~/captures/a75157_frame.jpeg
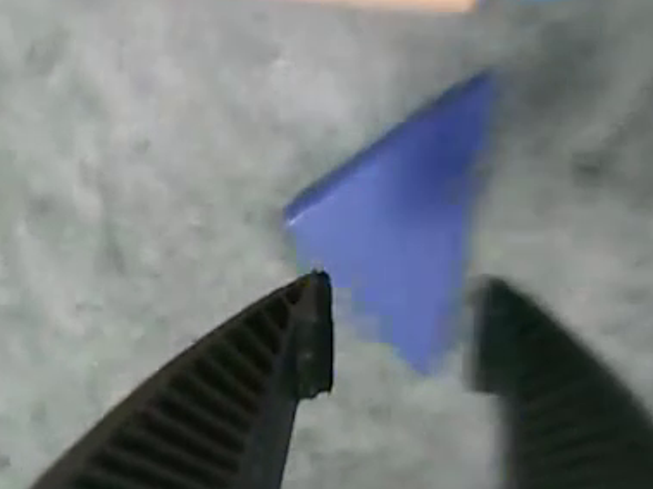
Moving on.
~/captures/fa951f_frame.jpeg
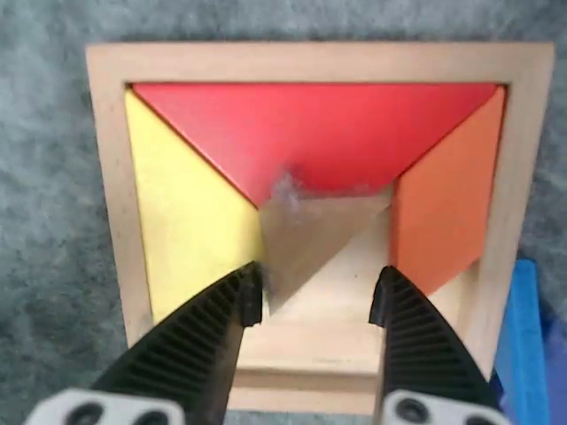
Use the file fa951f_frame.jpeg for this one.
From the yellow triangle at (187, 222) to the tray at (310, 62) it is 0.063 m.
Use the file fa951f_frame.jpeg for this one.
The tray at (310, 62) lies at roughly 0.109 m from the camera.
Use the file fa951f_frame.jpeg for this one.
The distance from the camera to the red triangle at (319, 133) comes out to 0.116 m.
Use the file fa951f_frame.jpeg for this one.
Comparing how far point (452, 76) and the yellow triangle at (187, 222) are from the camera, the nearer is point (452, 76).
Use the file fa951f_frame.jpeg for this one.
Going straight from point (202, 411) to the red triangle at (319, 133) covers 0.077 m.
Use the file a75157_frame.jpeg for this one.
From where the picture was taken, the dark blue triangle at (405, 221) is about 0.149 m away.
